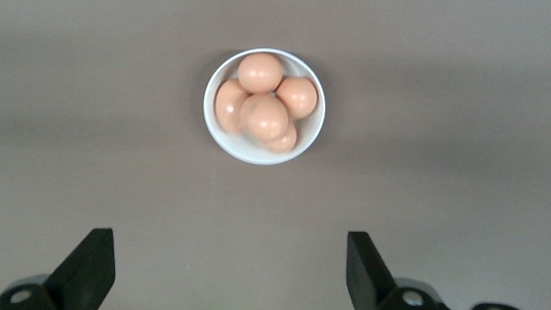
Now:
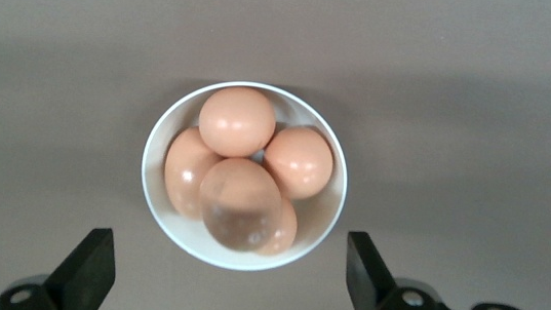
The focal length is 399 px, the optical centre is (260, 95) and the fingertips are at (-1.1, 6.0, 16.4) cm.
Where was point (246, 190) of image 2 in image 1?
[267, 109]
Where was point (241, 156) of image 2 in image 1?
[263, 92]
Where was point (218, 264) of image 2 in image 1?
[249, 160]
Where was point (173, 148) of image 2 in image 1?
[220, 92]
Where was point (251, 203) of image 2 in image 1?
[270, 116]
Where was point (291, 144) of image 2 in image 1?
[292, 85]
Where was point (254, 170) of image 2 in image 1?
[271, 99]
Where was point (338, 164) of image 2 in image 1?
[320, 97]
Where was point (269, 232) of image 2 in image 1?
[280, 136]
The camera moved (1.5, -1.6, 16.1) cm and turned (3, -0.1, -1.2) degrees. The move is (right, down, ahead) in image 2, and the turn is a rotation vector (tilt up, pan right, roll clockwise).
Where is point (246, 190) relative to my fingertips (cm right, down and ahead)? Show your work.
Match in image 1: (267, 109)
Lens distortion: small
With the camera's turn undone = (267, 109) rotated by (-3, 0.1, 1.2) degrees = (267, 130)
Parallax in y = 130 - 190 = -60 px
Pixels from centre = 130 - 95 = 35 px
Depth = (focal length * move down - pixels from centre * move ahead) / parallax = (399 * (-1.6) - 35 * 16.1) / (-60) = (-638.4 - 563.5) / (-60) = -1201.9 / (-60) = 20.0 cm
Right of the camera = (x - centre x) * depth / focal length = (246 - 260) * 20.0 / 399 = -0.7 cm
Down from the camera = (y - centre y) * depth / focal length = (190 - 95) * 20.0 / 399 = 4.8 cm
Offset = (right, down, depth) - fingertips = (-0.7, 4.8, 20.0) - (-1.1, 6.0, 16.4) = (0.4, -1.2, 3.6) cm
Is that point where the fingertips would close? no
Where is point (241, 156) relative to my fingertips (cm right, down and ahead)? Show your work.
Match in image 1: (263, 92)
Lens distortion: small
With the camera's turn undone = (263, 92) rotated by (-3, 0.1, 1.2) degrees = (264, 113)
Parallax in y = 113 - 156 = -43 px
Pixels from centre = 113 - 95 = 18 px
Depth = (focal length * move down - pixels from centre * move ahead) / parallax = (399 * (-1.6) - 18 * 16.1) / (-43) = (-638.4 - 289.8) / (-43) = -928.2 / (-43) = 21.6 cm
Right of the camera = (x - centre x) * depth / focal length = (241 - 260) * 21.6 / 399 = -1.0 cm
Down from the camera = (y - centre y) * depth / focal length = (156 - 95) * 21.6 / 399 = 3.3 cm
Offset = (right, down, depth) - fingertips = (-1.0, 3.3, 21.6) - (-1.1, 6.0, 16.4) = (0.1, -2.7, 5.2) cm
Is that point where the fingertips would close? no
